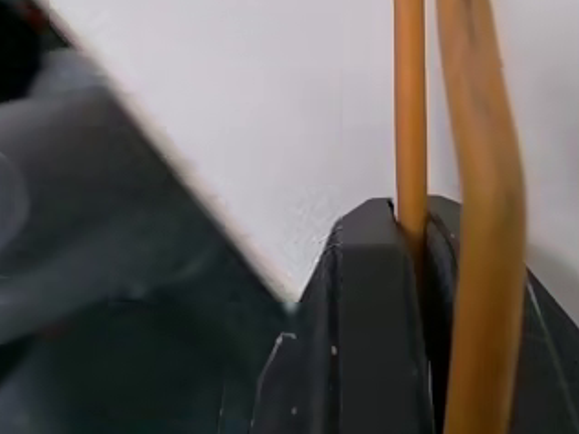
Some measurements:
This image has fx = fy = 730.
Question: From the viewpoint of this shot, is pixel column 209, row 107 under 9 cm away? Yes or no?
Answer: no

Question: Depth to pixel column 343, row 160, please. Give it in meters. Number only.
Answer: 0.110

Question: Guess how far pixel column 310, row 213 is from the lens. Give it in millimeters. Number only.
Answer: 112

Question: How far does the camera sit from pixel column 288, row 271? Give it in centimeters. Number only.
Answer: 11.3

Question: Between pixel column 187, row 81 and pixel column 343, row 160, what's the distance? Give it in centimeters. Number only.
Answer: 3.2

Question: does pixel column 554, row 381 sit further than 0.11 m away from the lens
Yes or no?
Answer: no

